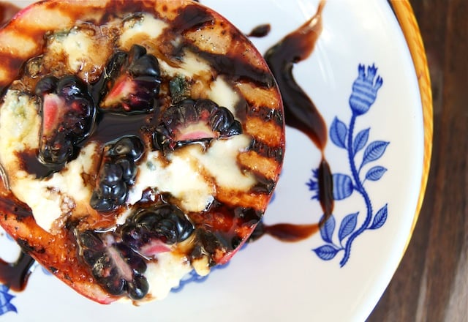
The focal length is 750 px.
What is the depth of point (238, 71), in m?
0.21
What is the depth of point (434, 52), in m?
0.25
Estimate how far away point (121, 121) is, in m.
0.21
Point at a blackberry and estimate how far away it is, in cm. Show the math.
Pixel: (63, 117)
Edge pixels: (58, 164), (69, 75)
Span in the image = sqrt((69 - 58)**2 + (164 - 75)**2) = 90 px
Physical span ~ 2.4 cm
Distance = focal length * physical span / span in the image = 750 * 2.4 / 90 = 20.0 cm
